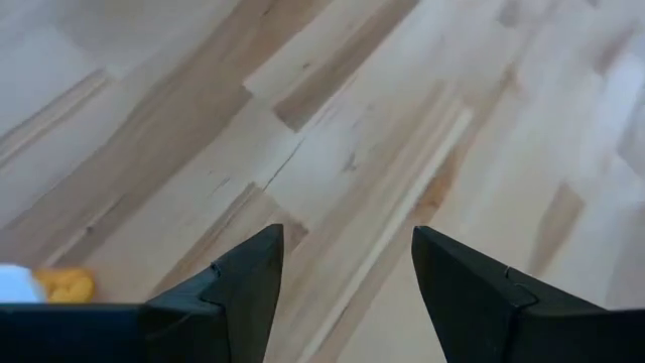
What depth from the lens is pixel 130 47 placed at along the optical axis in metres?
0.179

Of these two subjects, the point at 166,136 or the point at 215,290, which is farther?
the point at 166,136

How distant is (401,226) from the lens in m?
0.215

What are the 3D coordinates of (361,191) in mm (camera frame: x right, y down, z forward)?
(23, 4, 210)

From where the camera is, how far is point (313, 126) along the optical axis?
207 mm

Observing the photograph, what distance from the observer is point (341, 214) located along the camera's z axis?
20.3cm

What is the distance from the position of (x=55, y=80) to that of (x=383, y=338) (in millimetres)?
230

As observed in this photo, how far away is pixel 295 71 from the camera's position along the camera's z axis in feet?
0.686

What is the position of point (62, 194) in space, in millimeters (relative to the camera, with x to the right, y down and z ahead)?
(-129, 5, 159)

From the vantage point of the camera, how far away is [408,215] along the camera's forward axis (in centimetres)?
21.8

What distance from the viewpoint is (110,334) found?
3.4 centimetres

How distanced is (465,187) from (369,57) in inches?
4.54

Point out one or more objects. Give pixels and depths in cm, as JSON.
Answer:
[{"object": "yellow bottle", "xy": [49, 284], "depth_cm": 14.6}]

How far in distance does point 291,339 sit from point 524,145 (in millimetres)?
229

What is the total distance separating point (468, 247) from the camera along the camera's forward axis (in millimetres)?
86

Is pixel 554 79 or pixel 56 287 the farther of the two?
pixel 554 79

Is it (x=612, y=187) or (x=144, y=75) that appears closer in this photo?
(x=144, y=75)

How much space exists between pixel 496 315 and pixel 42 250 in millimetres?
189
